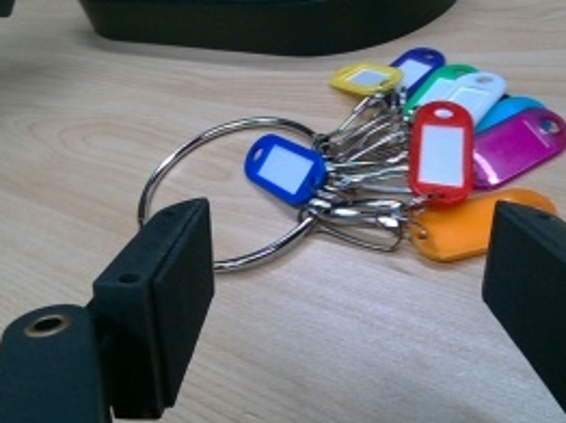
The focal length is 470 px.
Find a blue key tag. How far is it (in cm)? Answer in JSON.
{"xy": [284, 167], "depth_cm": 18.2}
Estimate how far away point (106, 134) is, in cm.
24.6
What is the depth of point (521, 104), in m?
0.180
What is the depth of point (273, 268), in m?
0.162
